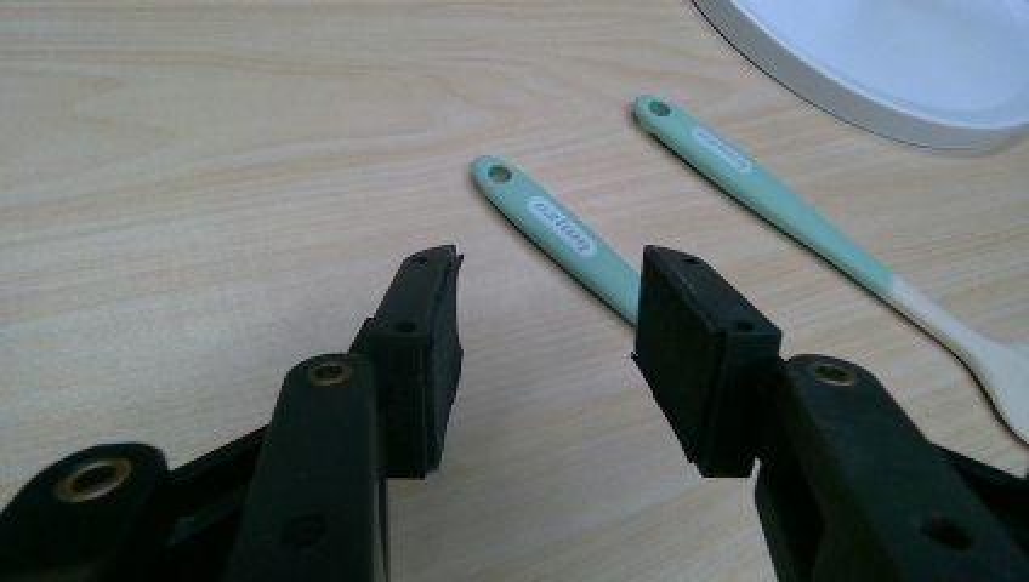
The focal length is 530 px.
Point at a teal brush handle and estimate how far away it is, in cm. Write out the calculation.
Position in the image: (552, 224)
Endpoints: (546, 251), (577, 216)
Span in pixels = √((577 - 546)² + (251 - 216)²) = 47 px
Real span ≈ 1.4 cm
Distance from the camera = focal length × real span / span in pixels = 530 × 1.4 / 47 = 15.8 cm
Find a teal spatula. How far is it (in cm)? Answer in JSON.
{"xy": [765, 192], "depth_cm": 17.9}
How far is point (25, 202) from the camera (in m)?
0.13
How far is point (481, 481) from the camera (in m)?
0.12
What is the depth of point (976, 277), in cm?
19.6
